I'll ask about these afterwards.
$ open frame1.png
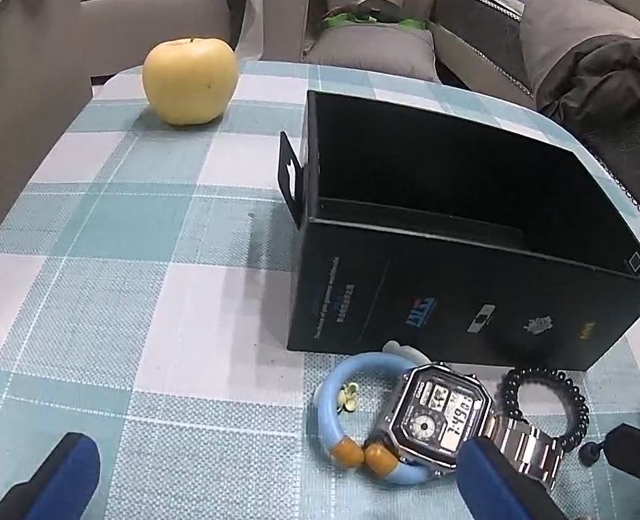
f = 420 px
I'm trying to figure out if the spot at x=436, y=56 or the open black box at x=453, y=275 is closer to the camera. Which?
open black box at x=453, y=275
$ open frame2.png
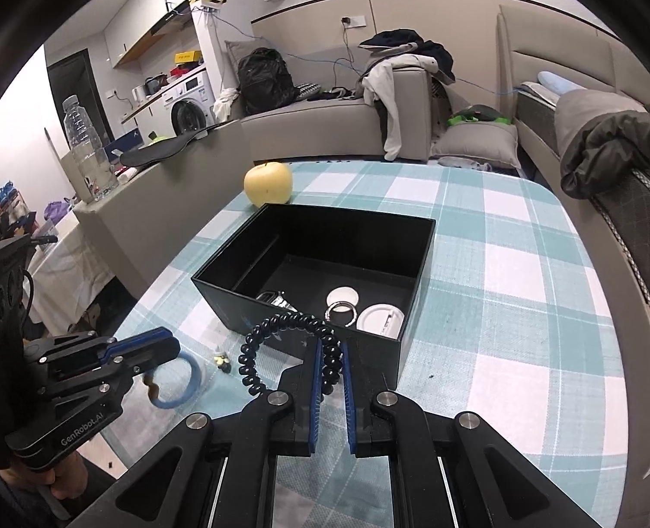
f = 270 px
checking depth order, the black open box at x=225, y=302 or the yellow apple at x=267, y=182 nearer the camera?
black open box
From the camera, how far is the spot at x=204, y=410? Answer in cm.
18.7
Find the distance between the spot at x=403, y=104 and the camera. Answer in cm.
106.1
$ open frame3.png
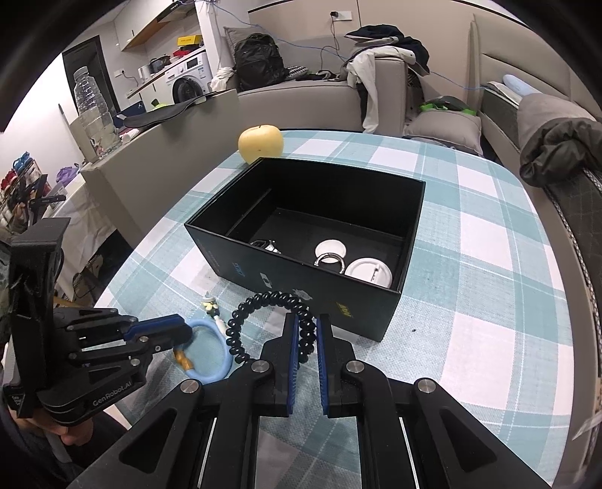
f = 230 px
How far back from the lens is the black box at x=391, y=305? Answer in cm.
12.2
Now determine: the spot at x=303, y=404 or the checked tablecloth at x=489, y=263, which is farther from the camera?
checked tablecloth at x=489, y=263
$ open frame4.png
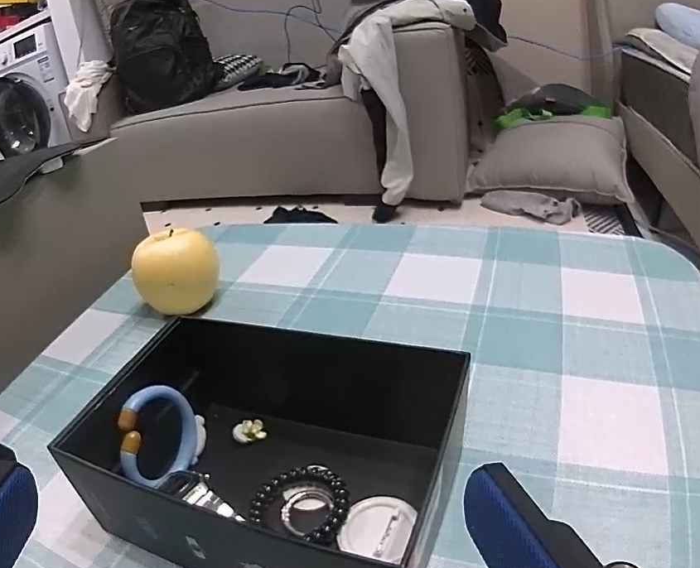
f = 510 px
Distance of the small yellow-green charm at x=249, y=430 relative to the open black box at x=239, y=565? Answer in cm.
11.0
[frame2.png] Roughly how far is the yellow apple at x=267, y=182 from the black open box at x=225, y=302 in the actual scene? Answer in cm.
22.5
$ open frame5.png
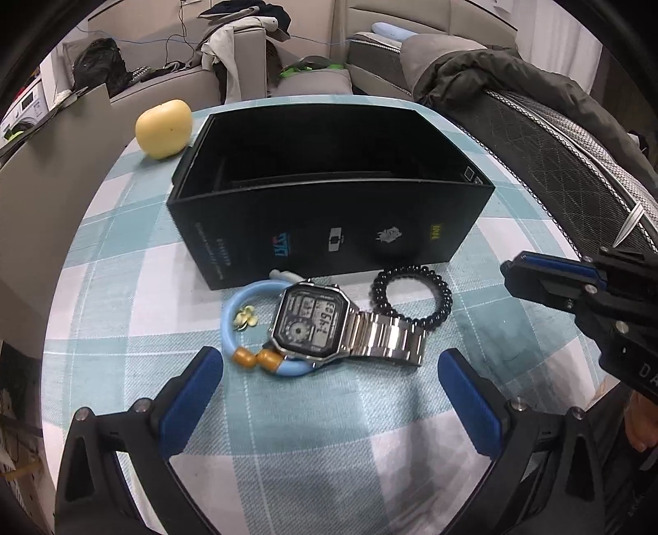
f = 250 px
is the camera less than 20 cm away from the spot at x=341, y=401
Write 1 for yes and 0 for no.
1
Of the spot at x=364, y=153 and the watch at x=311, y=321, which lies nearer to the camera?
watch at x=311, y=321
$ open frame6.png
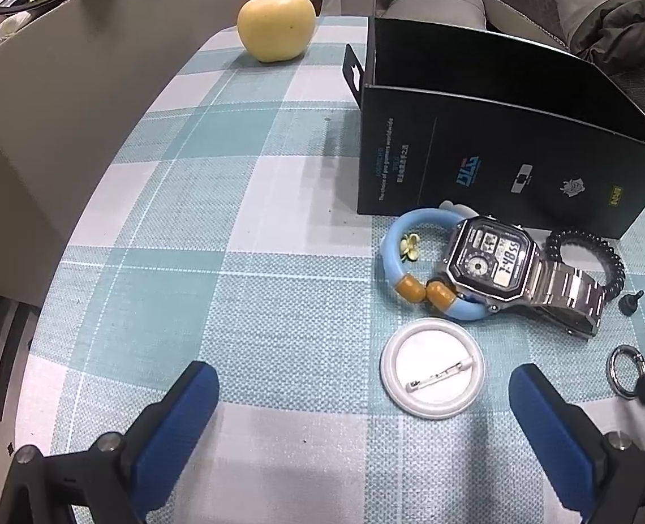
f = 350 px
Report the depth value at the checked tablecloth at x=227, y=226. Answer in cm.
17.9
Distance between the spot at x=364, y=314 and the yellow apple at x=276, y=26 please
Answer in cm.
26.6
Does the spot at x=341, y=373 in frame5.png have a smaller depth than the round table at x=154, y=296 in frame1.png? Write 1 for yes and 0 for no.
1
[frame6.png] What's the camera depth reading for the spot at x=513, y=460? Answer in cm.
10.4
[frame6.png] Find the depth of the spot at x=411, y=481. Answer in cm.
10.5
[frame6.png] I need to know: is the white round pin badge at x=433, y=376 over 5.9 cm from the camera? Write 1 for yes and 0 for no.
1
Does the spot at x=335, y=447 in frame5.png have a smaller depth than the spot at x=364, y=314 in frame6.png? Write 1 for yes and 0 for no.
1
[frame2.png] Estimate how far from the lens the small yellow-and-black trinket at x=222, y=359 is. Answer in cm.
21.7
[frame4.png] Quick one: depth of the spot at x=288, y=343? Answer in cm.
27.1
